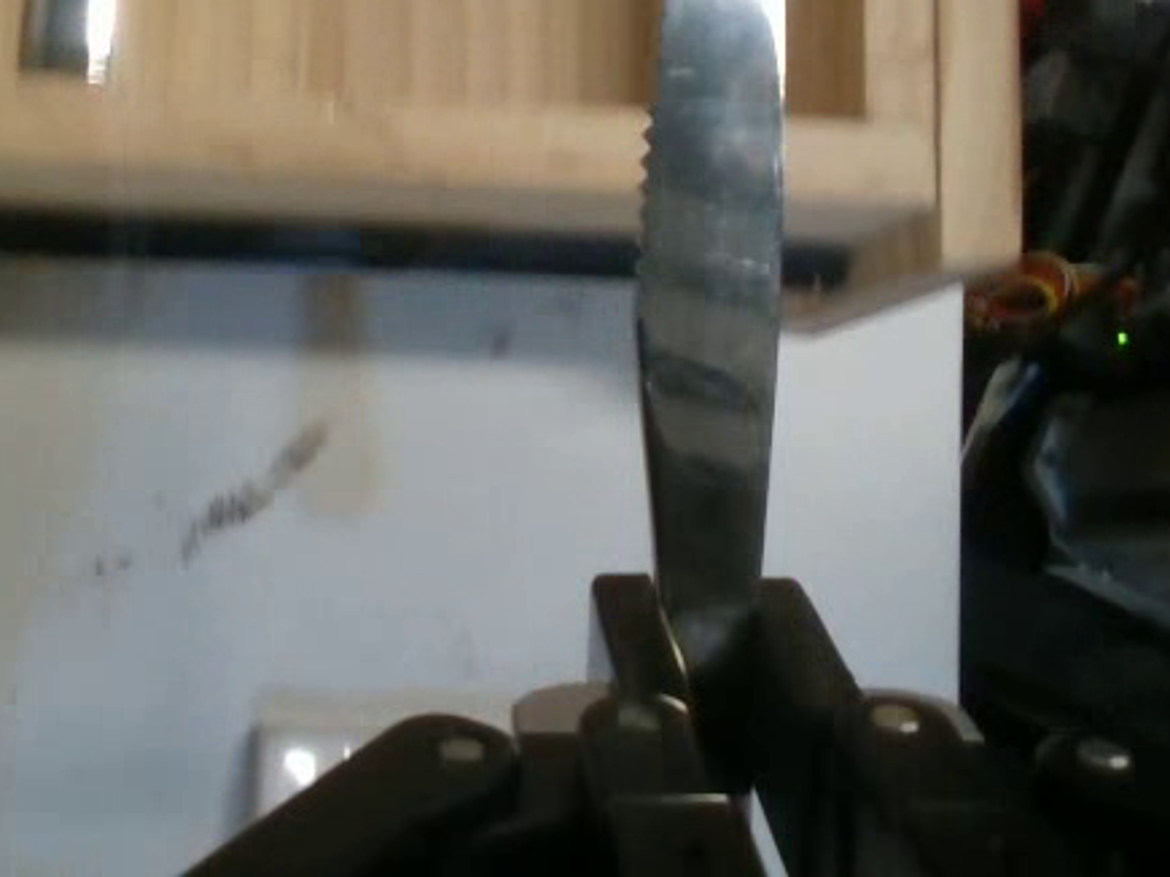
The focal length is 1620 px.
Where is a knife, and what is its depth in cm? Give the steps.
Position in the image: (711, 168)
Endpoints: (645, 219), (782, 222)
Span in the image = sqrt((782 - 645)^2 + (222 - 219)^2) = 137 px
Physical span: about 1.4 cm
Depth = focal length * physical span / span in the image = 1620 * 1.4 / 137 = 16.6 cm
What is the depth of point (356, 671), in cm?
40.2
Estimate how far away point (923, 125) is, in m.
0.333
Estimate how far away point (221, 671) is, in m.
0.397
